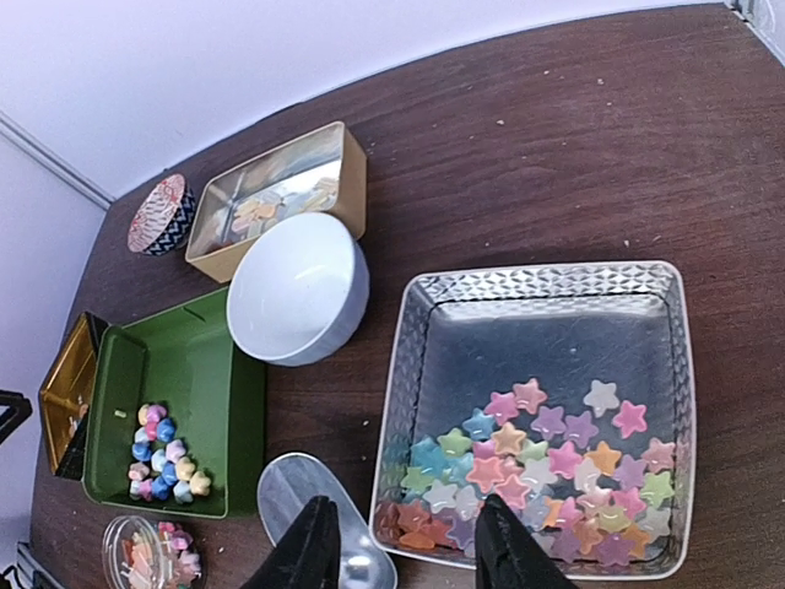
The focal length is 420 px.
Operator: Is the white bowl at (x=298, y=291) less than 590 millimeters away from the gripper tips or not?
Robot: yes
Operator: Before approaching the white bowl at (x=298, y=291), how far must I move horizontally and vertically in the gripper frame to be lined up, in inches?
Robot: left by 3.4 inches, down by 2.0 inches
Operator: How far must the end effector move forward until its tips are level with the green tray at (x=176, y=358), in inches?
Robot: 10.9 inches
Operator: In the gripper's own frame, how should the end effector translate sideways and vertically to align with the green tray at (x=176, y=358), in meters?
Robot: left by 0.244 meters, down by 0.141 meters
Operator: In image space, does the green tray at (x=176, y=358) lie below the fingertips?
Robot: no
